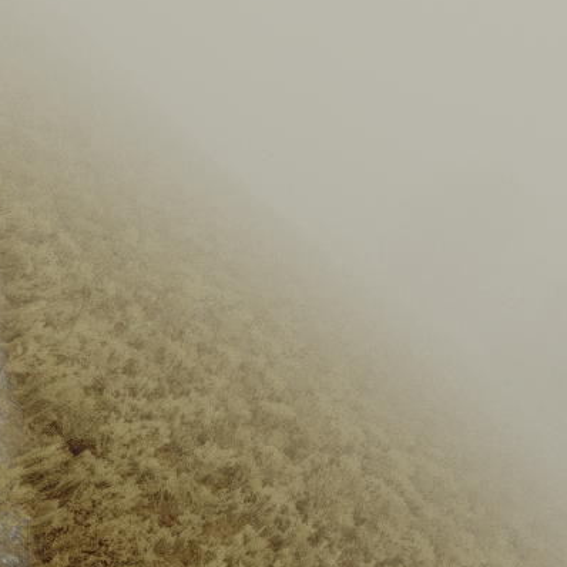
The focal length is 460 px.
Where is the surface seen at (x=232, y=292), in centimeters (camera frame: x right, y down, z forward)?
(-135, 33, 1281)

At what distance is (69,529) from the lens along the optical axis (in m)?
4.21

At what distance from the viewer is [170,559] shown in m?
4.81

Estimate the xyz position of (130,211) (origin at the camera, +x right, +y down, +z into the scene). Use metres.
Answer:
(-4.05, -1.83, 13.00)

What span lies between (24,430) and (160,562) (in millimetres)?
2038

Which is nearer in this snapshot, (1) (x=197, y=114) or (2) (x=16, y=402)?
(2) (x=16, y=402)

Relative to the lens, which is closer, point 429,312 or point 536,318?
point 536,318

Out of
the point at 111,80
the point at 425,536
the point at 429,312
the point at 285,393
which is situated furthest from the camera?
the point at 429,312

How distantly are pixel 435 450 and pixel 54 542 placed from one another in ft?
37.3

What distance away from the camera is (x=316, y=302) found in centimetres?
1883

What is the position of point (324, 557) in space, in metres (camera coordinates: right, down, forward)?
(0.59, 3.97, 6.09)

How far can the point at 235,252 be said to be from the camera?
669 inches

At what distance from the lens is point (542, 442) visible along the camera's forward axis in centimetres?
3164

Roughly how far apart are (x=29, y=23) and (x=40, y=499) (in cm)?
3029

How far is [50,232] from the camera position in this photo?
856 centimetres

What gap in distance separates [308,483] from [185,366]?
299 cm

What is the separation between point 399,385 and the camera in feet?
55.9

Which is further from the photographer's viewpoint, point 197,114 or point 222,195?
point 197,114

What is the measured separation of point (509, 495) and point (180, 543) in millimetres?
13802

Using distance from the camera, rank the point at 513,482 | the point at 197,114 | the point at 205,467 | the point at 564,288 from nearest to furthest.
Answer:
the point at 205,467 → the point at 513,482 → the point at 564,288 → the point at 197,114

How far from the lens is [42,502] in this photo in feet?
14.1
